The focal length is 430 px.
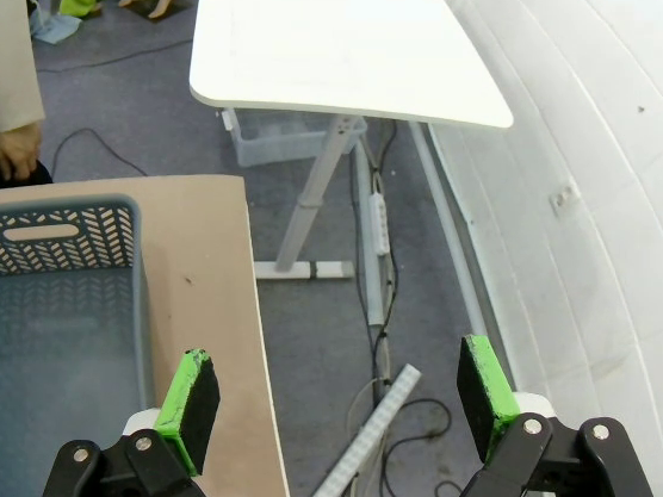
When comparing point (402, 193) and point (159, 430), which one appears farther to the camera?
point (402, 193)

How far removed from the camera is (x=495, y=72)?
4.773 feet

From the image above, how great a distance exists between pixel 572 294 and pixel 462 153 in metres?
0.781

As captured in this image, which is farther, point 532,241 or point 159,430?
point 532,241

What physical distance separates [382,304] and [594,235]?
755 millimetres

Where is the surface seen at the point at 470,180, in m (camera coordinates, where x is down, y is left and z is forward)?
(-0.276, -0.556, 1.686)

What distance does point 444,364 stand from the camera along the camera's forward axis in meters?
1.488

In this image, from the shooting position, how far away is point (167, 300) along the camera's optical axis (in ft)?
1.461

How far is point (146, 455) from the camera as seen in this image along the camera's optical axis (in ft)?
0.287

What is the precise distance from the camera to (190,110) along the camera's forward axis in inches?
67.52

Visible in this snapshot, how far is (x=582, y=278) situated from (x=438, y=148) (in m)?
0.962

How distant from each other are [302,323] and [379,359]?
288 millimetres

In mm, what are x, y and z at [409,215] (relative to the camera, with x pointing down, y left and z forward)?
(-137, -318, 1763)

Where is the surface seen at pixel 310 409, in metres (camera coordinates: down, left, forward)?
(0.503, 0.068, 1.307)

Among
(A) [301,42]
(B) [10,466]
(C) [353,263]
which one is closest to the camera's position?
(B) [10,466]

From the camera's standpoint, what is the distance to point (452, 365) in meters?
1.491

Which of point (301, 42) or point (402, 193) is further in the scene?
point (402, 193)

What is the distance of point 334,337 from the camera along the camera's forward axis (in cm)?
143.6

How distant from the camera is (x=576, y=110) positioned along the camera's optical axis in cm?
111.2

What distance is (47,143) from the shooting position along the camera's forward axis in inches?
57.42

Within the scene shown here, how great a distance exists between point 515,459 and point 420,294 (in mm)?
1546

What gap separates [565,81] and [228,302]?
1.211m

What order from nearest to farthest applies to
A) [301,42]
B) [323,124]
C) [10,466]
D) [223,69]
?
[10,466] → [223,69] → [301,42] → [323,124]
